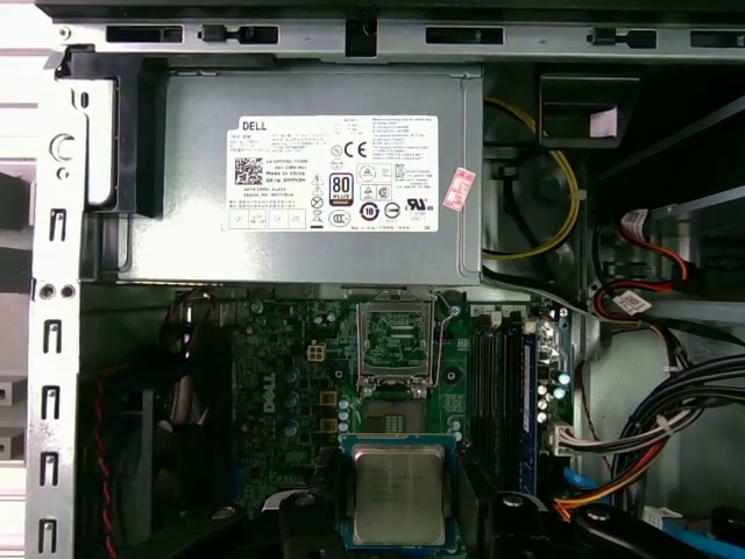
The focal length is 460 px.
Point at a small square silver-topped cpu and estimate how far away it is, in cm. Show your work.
Location: (399, 506)
Endpoints: (355, 496), (442, 494)
Apparent span = sqrt((442 - 355)**2 + (496 - 494)**2) = 87 px
Actual span ~ 2.8 cm
Depth = focal length * actual span / apparent span = 460 * 2.8 / 87 = 14.8 cm
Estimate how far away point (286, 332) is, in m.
0.31
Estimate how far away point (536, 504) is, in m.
0.11
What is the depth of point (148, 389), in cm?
17.0
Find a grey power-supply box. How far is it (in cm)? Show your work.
Location: (309, 174)
Endpoints: (300, 281), (302, 66)
Apparent span = sqrt((302 - 300)**2 + (281 - 66)**2) = 215 px
Actual span ~ 7.9 cm
Depth = focal length * actual span / apparent span = 460 * 7.9 / 215 = 16.9 cm
